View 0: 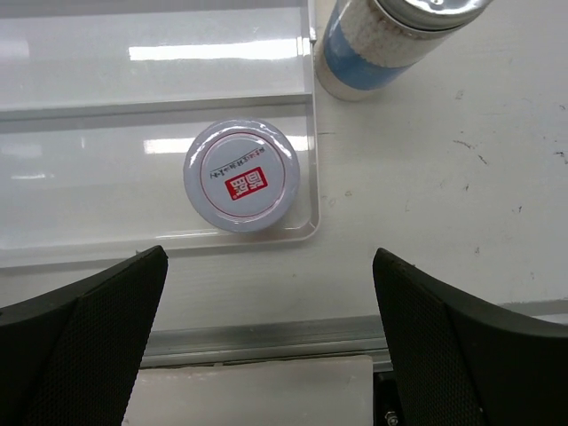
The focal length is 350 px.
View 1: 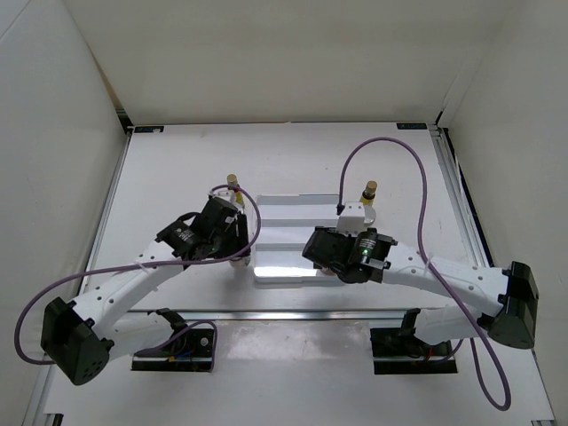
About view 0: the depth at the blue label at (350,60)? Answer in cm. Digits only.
19.8
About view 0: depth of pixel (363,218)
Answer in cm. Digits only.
29.0
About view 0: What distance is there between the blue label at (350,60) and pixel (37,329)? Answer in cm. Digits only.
19.2
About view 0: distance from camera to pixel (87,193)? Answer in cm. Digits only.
27.2
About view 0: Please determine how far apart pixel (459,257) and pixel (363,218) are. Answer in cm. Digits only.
9.2
